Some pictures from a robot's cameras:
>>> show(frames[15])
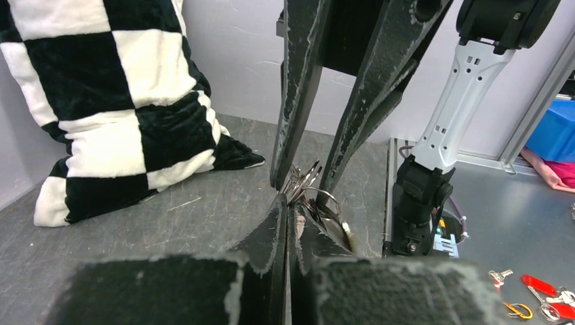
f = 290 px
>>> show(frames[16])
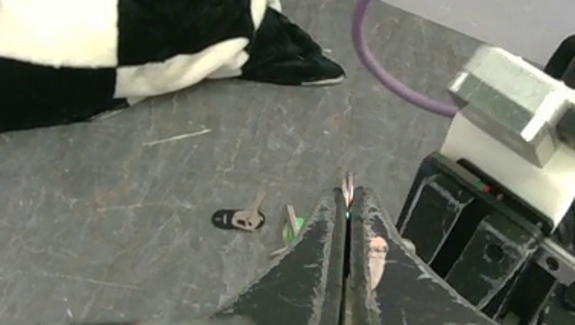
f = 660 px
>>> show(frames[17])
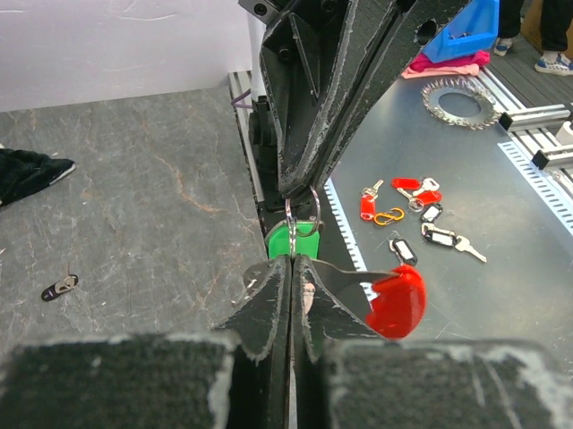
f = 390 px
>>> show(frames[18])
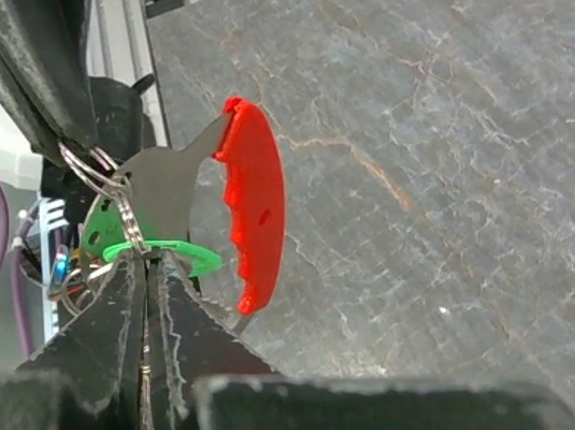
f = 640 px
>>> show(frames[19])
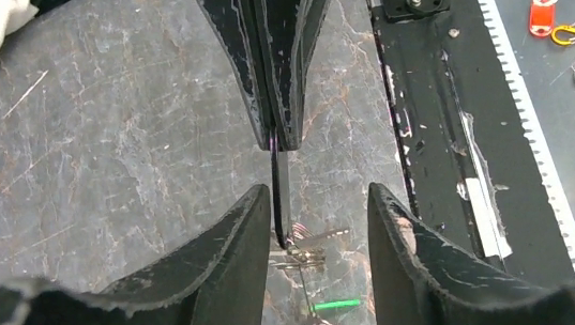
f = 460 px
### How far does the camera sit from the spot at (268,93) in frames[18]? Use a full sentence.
The camera is separated from the spot at (268,93) in frames[18] by 56.5 centimeters.

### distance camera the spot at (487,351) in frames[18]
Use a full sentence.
The z-distance from the camera to the spot at (487,351) in frames[18] is 44.2 centimeters.

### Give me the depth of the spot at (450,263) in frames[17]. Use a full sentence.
From the lens, the spot at (450,263) in frames[17] is about 55.0 centimeters away.

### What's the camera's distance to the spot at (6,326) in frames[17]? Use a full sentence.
Seen from the camera, the spot at (6,326) in frames[17] lies at a depth of 49.2 centimeters.

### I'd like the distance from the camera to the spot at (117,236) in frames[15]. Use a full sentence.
Relative to the camera, the spot at (117,236) in frames[15] sits at a depth of 51.3 centimeters.

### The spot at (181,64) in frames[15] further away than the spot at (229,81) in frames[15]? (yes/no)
no

